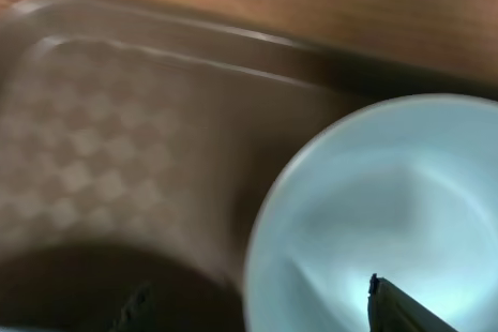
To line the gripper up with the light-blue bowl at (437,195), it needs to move 3.2 inches right.
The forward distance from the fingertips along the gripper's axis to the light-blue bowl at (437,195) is 2.6 inches.
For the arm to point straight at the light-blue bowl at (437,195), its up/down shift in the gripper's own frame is 0.1 inches up.
